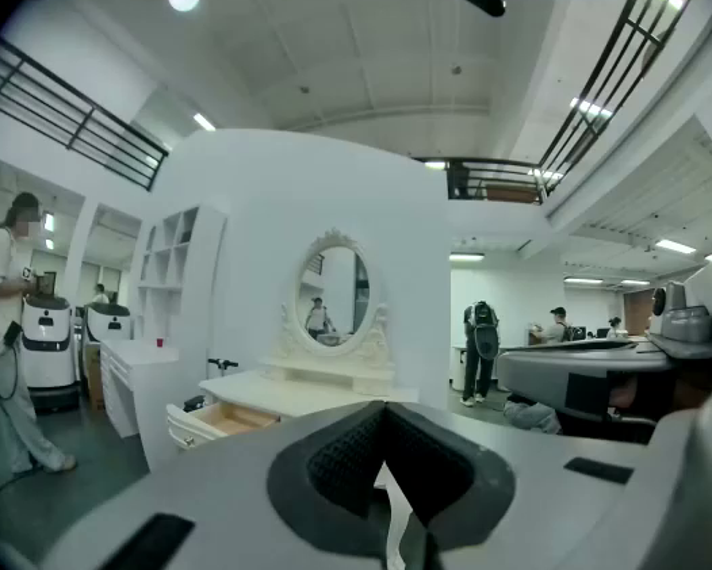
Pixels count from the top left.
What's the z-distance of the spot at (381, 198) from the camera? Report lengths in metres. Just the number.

1.145

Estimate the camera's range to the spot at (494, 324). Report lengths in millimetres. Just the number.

2282

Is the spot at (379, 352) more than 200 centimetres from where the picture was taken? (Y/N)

N.

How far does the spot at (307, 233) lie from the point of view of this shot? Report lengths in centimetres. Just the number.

123.8

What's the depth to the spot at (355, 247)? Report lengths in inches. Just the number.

43.0

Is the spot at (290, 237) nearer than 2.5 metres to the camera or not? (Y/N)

Y.

